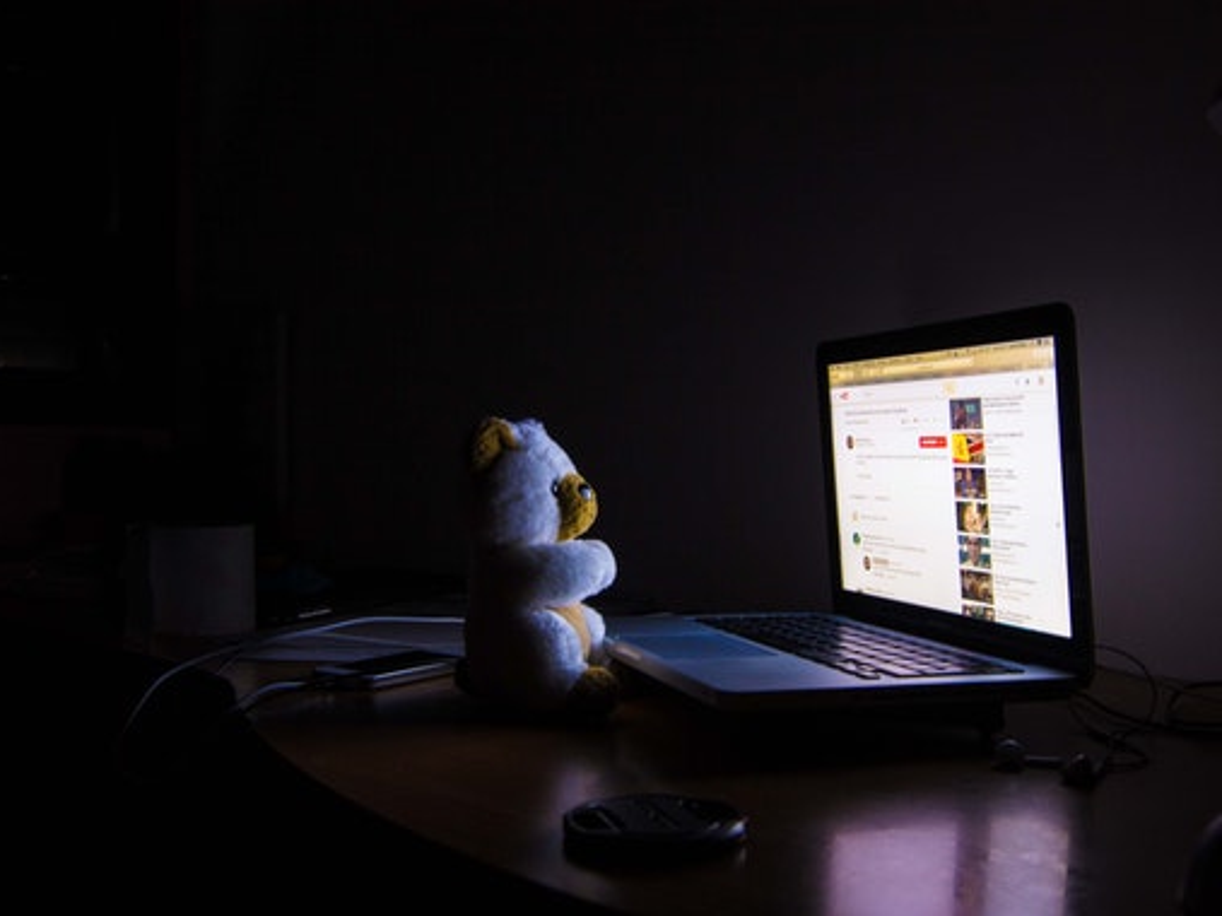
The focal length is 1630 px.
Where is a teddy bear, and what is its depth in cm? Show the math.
Position in the image: (533, 577)
Edge pixels: (514, 420), (550, 714)
Size in the image = √((550 - 514)² + (714 - 420)²) = 296 px
Actual size ≈ 17.7 cm
Depth = focal length × actual size / size in the image = 1630 × 17.7 / 296 = 97.5 cm
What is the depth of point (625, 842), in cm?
71.7
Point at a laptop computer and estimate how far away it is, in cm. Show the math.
Position in the image: (921, 536)
Edge pixels: (762, 709), (1076, 338)
Size in the image = √((1076 - 762)² + (709 - 338)²) = 486 px
Actual size ≈ 29.2 cm
Depth = focal length × actual size / size in the image = 1630 × 29.2 / 486 = 97.9 cm
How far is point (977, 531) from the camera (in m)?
0.975
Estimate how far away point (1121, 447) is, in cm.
107.7
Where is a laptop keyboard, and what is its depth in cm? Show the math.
Position in the image: (854, 647)
Edge pixels: (697, 618), (1013, 671)
Size in the image = √((1013 - 697)² + (671 - 618)²) = 320 px
Actual size ≈ 19.5 cm
Depth = focal length × actual size / size in the image = 1630 × 19.5 / 320 = 99.3 cm
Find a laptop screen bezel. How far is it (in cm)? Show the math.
Position in the image: (1071, 485)
Edge pixels: (950, 321), (1013, 659)
Size in the image = √((1013 - 950)² + (659 - 321)²) = 344 px
Actual size ≈ 19.7 cm
Depth = focal length × actual size / size in the image = 1630 × 19.7 / 344 = 93.3 cm
